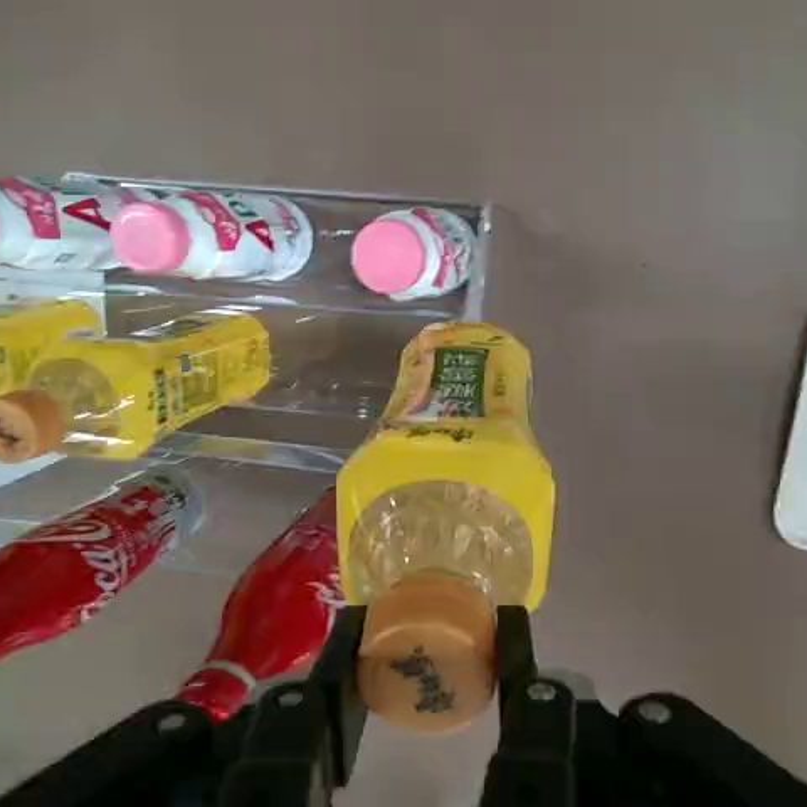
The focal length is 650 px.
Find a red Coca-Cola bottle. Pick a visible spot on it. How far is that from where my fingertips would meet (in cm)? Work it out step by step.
Where the fingertips would meet: pixel (437, 634), depth ≈ 15.6 cm
Red Coca-Cola bottle: pixel (61, 572), depth ≈ 29.6 cm
Ahead = object depth - fingertip depth = 29.6 - 15.6 = 14.0 cm
Right of the fingertips ≈ -18.0 cm
Down from the fingertips ≈ 2.2 cm
Straight-line distance = √(ahead² + right² + down²) = √(14.0² + (-18.0)² + 2.2²) = 22.9 cm
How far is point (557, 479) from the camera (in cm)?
58.2
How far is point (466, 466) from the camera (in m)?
0.172
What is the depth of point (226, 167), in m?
0.548
